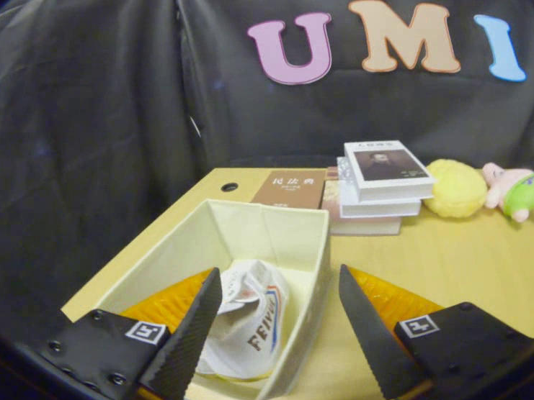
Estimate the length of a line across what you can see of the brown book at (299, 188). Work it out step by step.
True span: about 16.1 cm
Endpoints: (261, 186), (322, 190)
Span in the image = sqrt((322 - 261)^2 + (190 - 186)^2) = 61 px
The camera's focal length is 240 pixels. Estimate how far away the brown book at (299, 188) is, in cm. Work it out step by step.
Depth = focal length * true span / span in the image = 240 * 16.1 / 61 = 63.3 cm
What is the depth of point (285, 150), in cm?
97.6
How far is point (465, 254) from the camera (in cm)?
33.5
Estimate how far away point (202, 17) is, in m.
0.741
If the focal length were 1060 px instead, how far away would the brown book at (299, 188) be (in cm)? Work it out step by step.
Depth = focal length * true span / span in the image = 1060 * 16.1 / 61 = 279.8 cm
